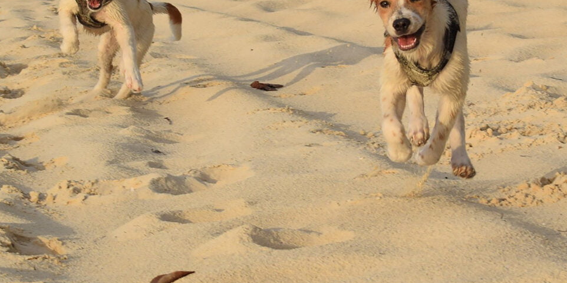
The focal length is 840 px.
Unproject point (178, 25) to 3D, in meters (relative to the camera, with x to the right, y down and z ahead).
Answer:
(-0.96, -1.07, 7.75)

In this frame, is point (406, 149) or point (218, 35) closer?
point (406, 149)

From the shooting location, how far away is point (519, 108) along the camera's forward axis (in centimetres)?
578

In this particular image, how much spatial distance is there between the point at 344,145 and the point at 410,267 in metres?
1.99

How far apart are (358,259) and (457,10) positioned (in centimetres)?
185

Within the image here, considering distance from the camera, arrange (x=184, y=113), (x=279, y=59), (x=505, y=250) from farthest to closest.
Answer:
(x=279, y=59) > (x=184, y=113) > (x=505, y=250)

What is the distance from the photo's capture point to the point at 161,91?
720 cm

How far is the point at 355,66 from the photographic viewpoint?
24.3ft

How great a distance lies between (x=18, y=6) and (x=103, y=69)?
4883 mm

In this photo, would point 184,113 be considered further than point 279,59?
No

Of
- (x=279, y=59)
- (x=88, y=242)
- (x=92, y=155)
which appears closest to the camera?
(x=88, y=242)

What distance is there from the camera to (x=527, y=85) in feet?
20.3

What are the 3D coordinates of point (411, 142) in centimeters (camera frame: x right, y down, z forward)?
(68, 0, 445)

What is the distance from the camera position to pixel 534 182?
4411 mm

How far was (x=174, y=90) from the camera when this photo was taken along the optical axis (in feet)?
23.4

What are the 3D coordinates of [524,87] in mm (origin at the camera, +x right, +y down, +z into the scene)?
(1776, -399, 6131)

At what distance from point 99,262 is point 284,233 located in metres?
0.85

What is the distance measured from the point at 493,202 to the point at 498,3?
534cm

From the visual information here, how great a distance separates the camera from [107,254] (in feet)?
12.9

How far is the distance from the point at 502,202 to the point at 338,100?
256cm

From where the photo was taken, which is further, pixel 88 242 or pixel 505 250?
pixel 88 242

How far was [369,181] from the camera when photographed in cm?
467

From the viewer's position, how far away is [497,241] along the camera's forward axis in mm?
3573
